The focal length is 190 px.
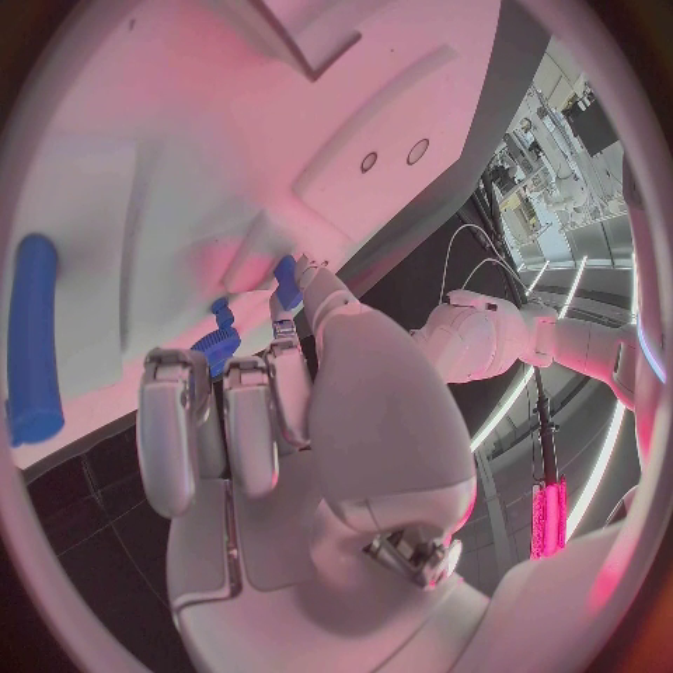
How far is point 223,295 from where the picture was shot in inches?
4.89

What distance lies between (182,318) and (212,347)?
48 mm

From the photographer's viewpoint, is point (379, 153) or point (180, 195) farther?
point (379, 153)

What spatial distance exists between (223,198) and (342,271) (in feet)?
0.692

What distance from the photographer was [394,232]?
0.866 ft

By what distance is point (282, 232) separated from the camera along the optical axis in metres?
0.108

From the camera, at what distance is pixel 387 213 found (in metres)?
0.183

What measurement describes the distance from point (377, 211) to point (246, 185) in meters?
0.131

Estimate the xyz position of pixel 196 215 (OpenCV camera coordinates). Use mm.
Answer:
(-56, -41, 62)

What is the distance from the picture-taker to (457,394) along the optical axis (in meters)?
0.944

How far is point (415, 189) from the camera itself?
16.8cm

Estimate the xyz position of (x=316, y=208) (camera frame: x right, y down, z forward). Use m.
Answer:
(-0.008, -0.062, 0.103)

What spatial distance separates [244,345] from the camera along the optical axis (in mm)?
251

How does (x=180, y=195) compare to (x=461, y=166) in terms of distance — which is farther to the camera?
(x=461, y=166)

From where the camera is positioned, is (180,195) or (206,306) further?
(206,306)

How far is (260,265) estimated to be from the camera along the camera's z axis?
0.385ft

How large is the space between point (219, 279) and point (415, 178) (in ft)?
0.590

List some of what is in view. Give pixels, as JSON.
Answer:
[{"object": "long blue cylinder", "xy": [34, 338]}]
